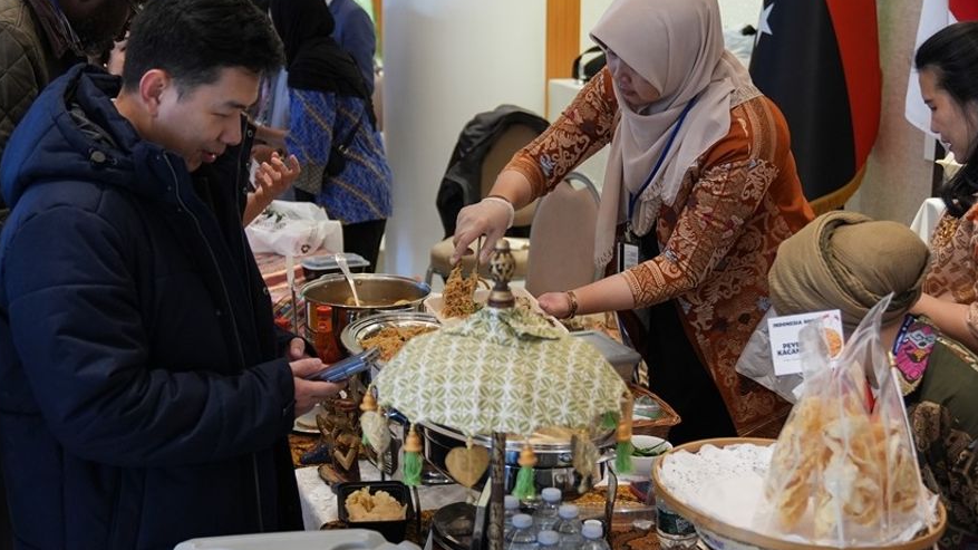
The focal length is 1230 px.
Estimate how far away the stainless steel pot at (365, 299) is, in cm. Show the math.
Endpoints: (303, 334), (428, 286)
True size ≈ 25.9 cm
Apparent size = √((428 - 303)² + (334 - 286)²) = 134 px
Depth = focal length × true size / apparent size = 1230 × 25.9 / 134 = 237.7 cm
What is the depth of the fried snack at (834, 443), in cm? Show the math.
Endpoints: (853, 361), (852, 547)
True size ≈ 20.7 cm
Apparent size = √((853 - 852)² + (547 - 361)²) = 186 px
Depth = focal length × true size / apparent size = 1230 × 20.7 / 186 = 136.9 cm
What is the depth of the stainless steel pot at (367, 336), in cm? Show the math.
Endpoints: (359, 382), (437, 317)
True size ≈ 17.3 cm
Apparent size = √((437 - 359)² + (382 - 317)²) = 102 px
Depth = focal length × true size / apparent size = 1230 × 17.3 / 102 = 208.6 cm
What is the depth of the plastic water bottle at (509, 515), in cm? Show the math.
Endpoints: (508, 495), (508, 542)
True size ≈ 6.0 cm
Apparent size = 542 - 495 = 47 px
Depth = focal length × true size / apparent size = 1230 × 6.0 / 47 = 157.0 cm
